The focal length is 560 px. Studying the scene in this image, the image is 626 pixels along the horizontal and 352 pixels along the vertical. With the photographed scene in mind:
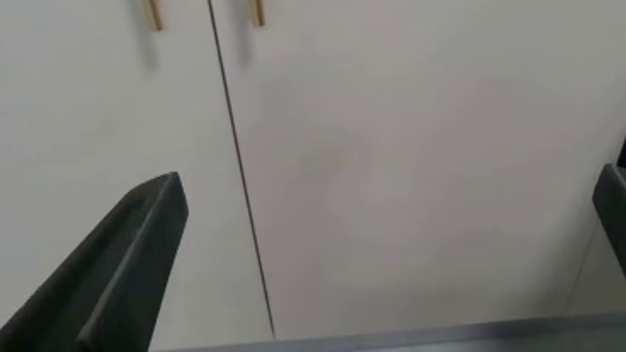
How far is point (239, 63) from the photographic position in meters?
0.465

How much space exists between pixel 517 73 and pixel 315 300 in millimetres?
342

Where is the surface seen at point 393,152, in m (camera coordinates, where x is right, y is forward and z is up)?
(0.078, 0.531, 0.023)

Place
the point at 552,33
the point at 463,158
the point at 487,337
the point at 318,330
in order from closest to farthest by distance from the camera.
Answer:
the point at 552,33 → the point at 463,158 → the point at 318,330 → the point at 487,337

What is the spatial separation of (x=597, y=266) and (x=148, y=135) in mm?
546

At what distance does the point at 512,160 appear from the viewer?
549mm

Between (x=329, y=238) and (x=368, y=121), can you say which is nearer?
(x=368, y=121)

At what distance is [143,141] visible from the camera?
50.3 cm

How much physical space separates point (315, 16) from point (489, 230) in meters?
0.314

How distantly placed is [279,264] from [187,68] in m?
0.244

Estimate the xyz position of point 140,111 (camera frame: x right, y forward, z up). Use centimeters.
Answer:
(-14.5, 48.4, 5.4)

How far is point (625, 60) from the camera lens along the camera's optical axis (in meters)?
0.491

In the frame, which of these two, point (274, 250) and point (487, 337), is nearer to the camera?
point (274, 250)

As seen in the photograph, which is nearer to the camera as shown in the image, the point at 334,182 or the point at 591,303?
the point at 334,182

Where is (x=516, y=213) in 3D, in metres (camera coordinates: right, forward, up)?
(0.224, 0.594, -0.041)

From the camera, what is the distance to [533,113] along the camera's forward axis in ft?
1.696

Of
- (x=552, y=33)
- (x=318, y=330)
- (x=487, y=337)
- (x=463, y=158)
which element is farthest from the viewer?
(x=487, y=337)

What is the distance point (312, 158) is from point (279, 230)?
95 mm

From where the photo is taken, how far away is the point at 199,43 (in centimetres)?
45.1

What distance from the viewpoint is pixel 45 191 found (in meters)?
0.527

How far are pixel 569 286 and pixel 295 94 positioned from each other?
44.8 centimetres

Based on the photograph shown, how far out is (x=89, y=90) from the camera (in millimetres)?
470

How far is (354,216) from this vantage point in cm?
57.7
